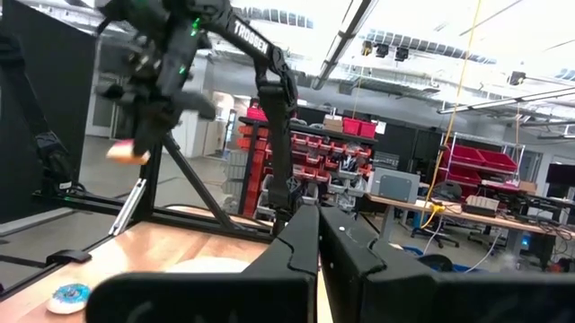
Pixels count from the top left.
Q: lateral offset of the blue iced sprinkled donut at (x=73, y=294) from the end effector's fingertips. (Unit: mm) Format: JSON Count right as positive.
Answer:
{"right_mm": -305}
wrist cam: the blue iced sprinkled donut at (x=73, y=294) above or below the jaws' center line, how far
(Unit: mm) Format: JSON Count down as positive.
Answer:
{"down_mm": 251}
